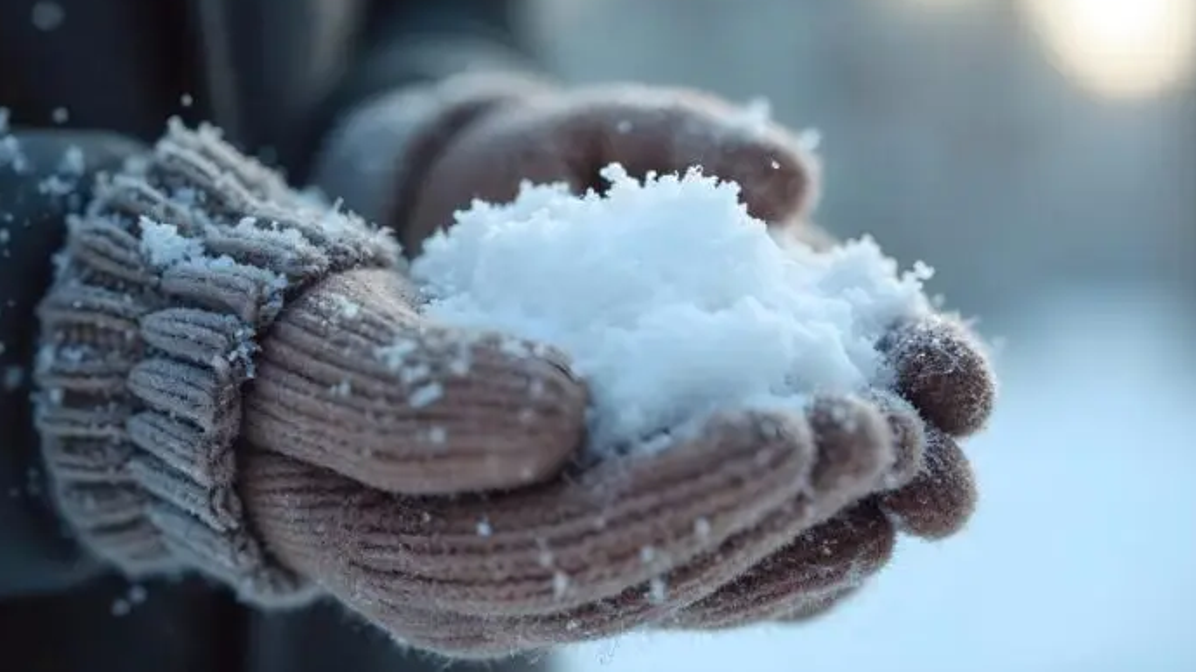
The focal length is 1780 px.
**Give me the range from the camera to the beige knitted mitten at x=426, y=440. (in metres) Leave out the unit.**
0.376

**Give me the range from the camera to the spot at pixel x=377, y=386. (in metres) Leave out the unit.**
0.388

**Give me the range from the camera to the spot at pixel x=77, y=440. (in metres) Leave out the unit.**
0.456

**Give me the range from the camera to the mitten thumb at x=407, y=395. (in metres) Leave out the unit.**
0.381

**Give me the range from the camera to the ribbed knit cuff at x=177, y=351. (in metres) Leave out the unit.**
0.424

